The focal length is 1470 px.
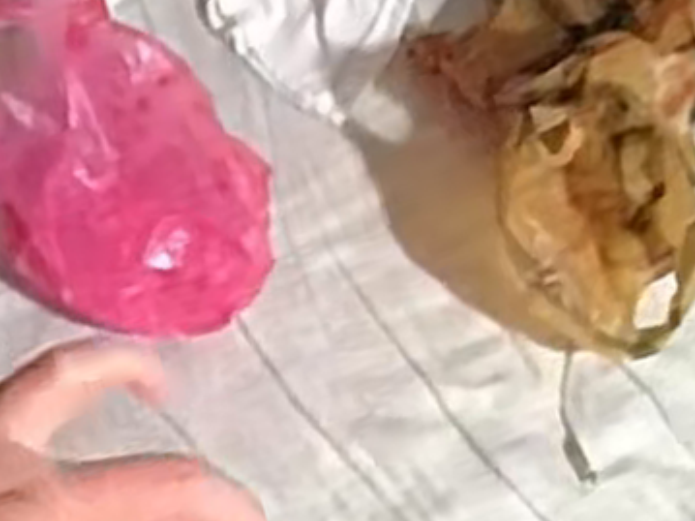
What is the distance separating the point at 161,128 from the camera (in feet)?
2.686

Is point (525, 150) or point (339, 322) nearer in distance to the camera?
point (525, 150)

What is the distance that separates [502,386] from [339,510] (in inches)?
4.77

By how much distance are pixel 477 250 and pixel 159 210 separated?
210 mm

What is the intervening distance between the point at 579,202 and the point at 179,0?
33.9 centimetres

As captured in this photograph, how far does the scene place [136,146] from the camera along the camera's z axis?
32.54 inches

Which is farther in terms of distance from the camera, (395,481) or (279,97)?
(279,97)

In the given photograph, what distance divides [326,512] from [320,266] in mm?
159

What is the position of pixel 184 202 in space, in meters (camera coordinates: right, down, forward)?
(-0.088, -0.032, 0.817)

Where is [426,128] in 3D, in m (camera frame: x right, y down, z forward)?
(0.052, -0.087, 0.961)

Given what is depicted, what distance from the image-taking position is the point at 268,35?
1.001m

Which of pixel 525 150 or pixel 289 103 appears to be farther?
pixel 289 103

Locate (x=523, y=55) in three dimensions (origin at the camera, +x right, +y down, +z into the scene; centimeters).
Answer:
(11.3, -13.2, 93.6)

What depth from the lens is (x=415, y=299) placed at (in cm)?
91.2

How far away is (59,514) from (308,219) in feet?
1.924

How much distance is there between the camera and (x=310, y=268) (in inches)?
36.38

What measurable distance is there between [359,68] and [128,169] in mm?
207

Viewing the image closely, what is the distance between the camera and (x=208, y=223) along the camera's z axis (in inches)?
31.81

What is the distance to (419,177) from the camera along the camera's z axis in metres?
0.952

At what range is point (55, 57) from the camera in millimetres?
833

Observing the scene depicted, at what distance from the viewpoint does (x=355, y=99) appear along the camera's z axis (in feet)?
3.189
